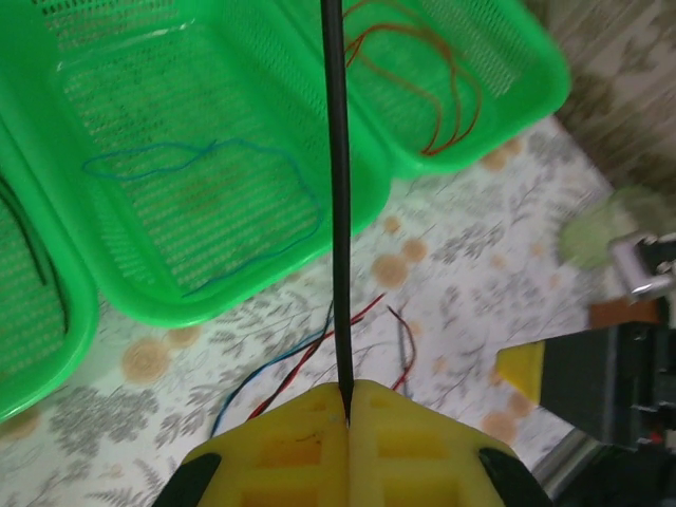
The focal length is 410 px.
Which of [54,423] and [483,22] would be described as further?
[483,22]

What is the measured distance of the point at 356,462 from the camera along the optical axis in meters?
0.061

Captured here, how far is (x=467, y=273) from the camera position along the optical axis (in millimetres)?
477

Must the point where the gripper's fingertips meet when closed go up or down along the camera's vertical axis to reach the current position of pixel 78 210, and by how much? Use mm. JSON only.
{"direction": "up", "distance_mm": 68}

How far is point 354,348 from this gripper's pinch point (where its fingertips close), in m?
0.336

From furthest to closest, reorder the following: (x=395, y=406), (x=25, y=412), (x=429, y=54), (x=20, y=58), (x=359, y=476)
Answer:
(x=429, y=54) > (x=20, y=58) > (x=25, y=412) > (x=395, y=406) > (x=359, y=476)

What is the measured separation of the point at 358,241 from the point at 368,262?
26mm

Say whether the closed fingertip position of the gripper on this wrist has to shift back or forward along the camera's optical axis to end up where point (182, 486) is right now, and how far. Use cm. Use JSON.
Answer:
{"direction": "back", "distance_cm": 3.7}

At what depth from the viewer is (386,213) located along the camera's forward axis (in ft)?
1.566

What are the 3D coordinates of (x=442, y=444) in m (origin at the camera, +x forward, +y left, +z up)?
(0.067, -0.016, -0.031)

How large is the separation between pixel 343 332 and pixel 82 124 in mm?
461

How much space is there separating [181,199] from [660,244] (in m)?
0.407

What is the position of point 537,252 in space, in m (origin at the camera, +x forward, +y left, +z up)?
(0.506, -0.242, 0.002)

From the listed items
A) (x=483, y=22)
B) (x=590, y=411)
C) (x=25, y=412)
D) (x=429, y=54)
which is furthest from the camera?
(x=429, y=54)

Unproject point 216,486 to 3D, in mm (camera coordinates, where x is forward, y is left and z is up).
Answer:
(57, 17, -32)

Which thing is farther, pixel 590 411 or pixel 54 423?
pixel 54 423

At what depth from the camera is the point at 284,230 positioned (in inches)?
17.38

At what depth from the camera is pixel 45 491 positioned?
1.098 feet

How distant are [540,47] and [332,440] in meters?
0.546

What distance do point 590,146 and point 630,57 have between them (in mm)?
132

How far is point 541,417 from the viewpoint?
0.444 metres

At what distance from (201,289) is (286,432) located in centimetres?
35.7

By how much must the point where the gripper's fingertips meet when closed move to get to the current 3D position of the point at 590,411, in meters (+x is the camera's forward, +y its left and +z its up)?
(0.110, -0.123, -0.044)

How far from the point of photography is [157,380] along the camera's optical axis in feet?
1.234

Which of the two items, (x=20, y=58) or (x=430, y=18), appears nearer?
(x=20, y=58)

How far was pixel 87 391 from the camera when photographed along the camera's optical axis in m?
0.362

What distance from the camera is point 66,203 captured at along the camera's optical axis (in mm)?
313
